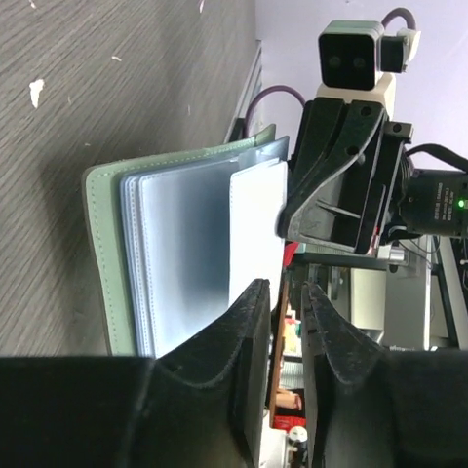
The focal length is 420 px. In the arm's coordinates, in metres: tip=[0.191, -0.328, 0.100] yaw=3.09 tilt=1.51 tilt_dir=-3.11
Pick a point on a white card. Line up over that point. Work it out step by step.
White card: pixel (257, 232)
Going straight down, the gripper lands at: (39, 275)
Error right in the picture ≈ 0.047 m
Error up in the picture ≈ -0.021 m, after correcting for the viewing angle (in raw pixels, the point is above the landing spot)
Picture right, in the arm's axes = (cos(yaw), sin(yaw)) = (cos(3.09), sin(3.09)) = (-0.999, 0.052)
Picture up, in the arm's axes = (-sin(yaw), cos(yaw)) = (-0.052, -0.999)
Move = error right * picture right + error up * picture up = 0.047 * (-0.999, 0.052) + (-0.021) * (-0.052, -0.999) = (-0.046, 0.023) m
Goal = tip + move = (0.191, -0.328) + (-0.046, 0.023) = (0.145, -0.305) m
Distance to move = sqrt((-0.046)^2 + 0.023^2) = 0.051 m
Lined up already (within 0.02 m)? 0.051 >= 0.02, so no
